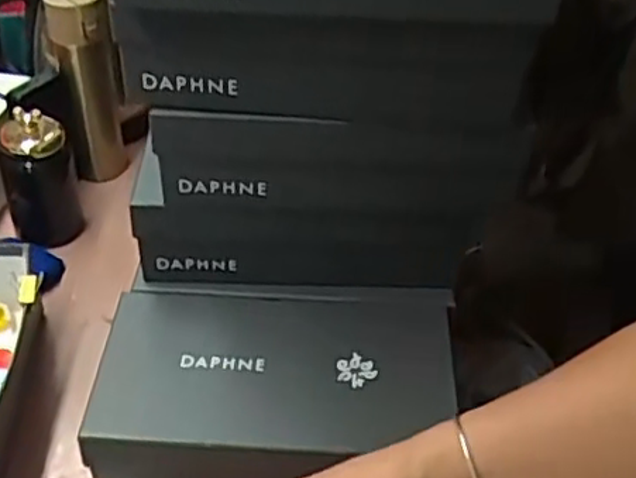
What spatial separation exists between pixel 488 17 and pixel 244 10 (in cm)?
16.2

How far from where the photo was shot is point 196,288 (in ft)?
2.457

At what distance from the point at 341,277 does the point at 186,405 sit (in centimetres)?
18.3

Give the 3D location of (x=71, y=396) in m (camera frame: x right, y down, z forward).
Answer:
(-0.239, 0.153, 0.792)

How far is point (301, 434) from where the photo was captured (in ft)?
2.100

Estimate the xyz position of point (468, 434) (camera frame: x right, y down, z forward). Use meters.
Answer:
(0.088, 0.114, 0.487)

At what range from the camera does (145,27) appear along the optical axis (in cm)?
56.4

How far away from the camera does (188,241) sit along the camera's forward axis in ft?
2.350

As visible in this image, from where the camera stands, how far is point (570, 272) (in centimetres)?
125.0

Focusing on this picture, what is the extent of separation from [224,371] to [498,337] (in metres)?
0.711

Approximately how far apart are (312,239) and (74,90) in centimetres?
38.3

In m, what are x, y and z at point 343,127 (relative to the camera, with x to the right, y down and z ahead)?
(0.020, -0.086, 0.631)

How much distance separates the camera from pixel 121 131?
102.0cm

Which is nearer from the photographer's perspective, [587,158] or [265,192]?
[265,192]

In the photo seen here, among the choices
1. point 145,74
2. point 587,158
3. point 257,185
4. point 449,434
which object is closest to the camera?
point 449,434

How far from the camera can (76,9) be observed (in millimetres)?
856

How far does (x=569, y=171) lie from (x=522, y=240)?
125 millimetres

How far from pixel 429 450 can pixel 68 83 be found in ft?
2.009

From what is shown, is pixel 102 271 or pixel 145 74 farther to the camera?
pixel 102 271

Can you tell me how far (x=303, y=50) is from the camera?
0.573m

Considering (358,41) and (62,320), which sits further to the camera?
(62,320)

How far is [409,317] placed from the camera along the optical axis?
2.419 ft

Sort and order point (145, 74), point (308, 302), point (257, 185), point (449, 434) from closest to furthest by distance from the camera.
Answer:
point (449, 434) → point (145, 74) → point (257, 185) → point (308, 302)
